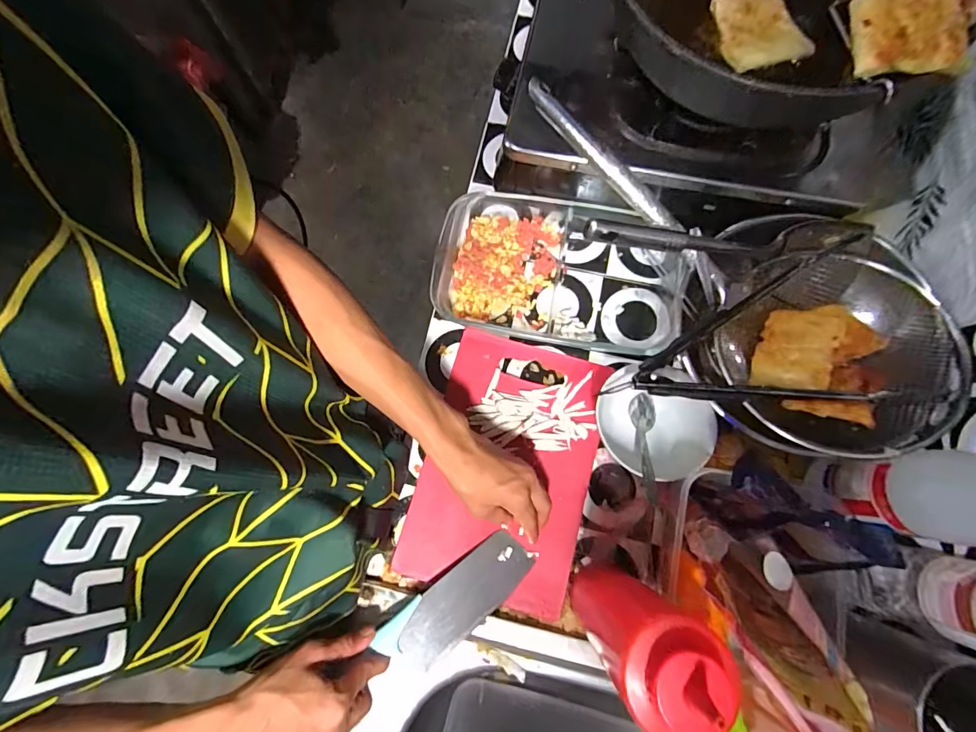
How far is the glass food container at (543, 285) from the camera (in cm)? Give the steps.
Opposite edges: (436, 251), (683, 294)
True size ≈ 30.5 cm
Size in the image = √((683 − 436)² + (294 − 251)²) = 251 px
Focal length ≈ 430 px
Depth = focal length × true size / size in the image = 430 × 30.5 / 251 = 52.3 cm
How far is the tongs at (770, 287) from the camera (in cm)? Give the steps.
Opposite edges: (648, 392), (946, 394)
True size ≈ 27.9 cm
Size in the image = √((946 − 648)² + (394 − 392)²) = 298 px
Depth = focal length × true size / size in the image = 430 × 27.9 / 298 = 40.3 cm
